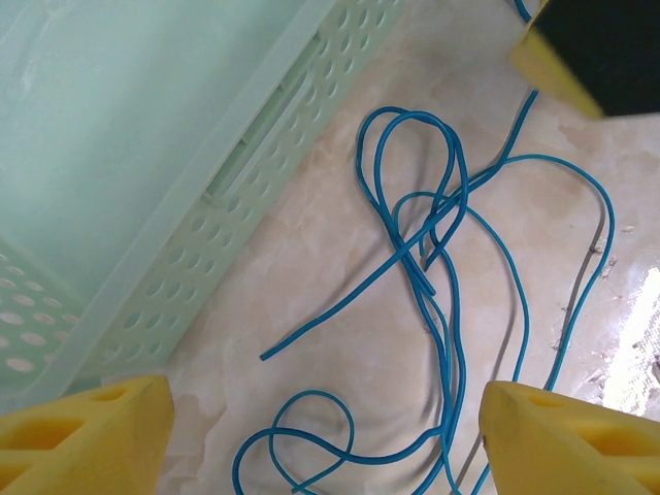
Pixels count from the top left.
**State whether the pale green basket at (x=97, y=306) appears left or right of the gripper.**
Left

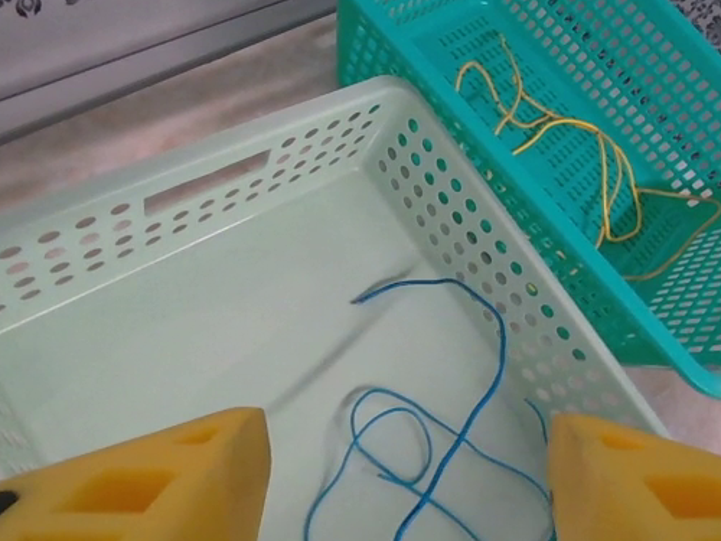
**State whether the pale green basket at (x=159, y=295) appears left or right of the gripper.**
Left

